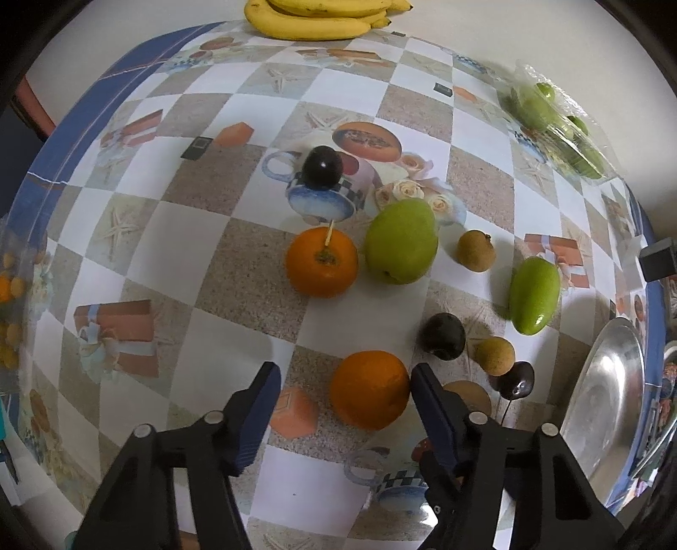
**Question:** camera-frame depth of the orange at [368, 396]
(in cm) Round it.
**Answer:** approx. 11 centimeters

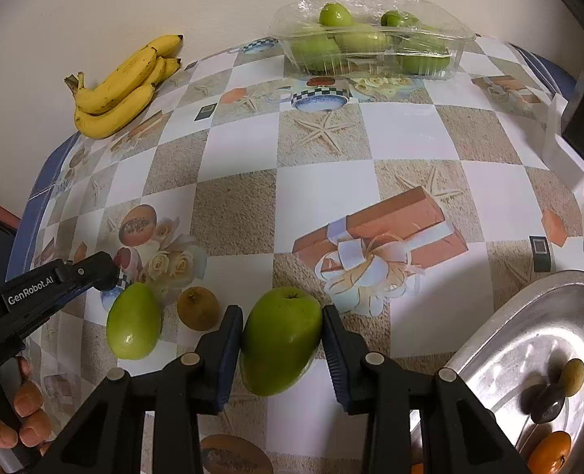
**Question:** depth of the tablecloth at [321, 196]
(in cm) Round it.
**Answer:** approx. 15 centimeters

